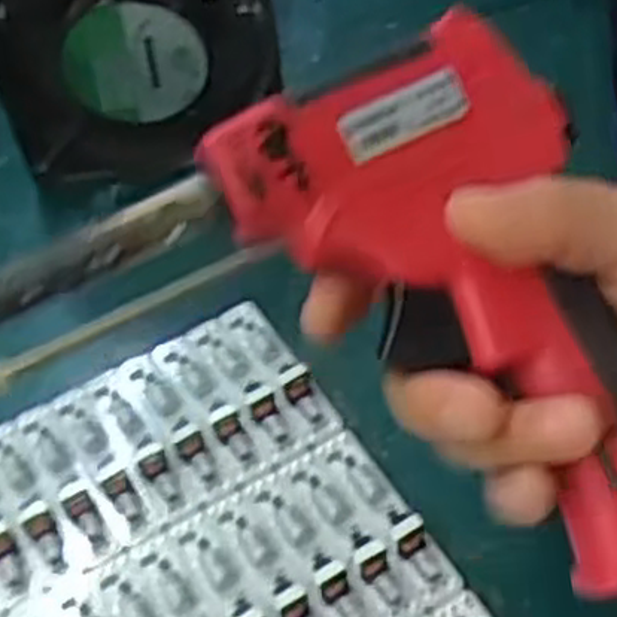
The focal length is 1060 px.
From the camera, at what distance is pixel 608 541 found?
0.262 meters

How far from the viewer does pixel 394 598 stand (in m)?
0.345

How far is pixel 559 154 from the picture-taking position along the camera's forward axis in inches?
11.09

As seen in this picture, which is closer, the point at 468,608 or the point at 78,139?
the point at 468,608

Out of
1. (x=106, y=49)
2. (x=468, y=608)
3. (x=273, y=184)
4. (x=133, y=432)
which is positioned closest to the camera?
(x=273, y=184)

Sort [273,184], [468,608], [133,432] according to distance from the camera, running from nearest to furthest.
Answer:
[273,184]
[468,608]
[133,432]

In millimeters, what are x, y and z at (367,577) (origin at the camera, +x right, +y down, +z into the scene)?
(19, 89, 348)

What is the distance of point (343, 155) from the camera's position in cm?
26.4

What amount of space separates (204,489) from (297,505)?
0.034 metres

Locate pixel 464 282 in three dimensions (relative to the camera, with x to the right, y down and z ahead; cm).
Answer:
(3.9, -0.6, 26.4)

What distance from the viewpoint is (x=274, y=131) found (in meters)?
0.260

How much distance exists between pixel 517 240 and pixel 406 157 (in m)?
0.035

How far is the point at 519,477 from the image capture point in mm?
252

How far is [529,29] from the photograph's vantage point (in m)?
0.538

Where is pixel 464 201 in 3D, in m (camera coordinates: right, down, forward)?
(0.038, -0.026, 0.258)

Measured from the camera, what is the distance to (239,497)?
14.82 inches

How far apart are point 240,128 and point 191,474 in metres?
0.162

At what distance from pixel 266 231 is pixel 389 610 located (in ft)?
0.474

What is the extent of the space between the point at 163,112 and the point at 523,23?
0.194m

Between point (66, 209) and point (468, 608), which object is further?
point (66, 209)

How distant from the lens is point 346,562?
350 millimetres

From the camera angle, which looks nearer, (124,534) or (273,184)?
(273,184)
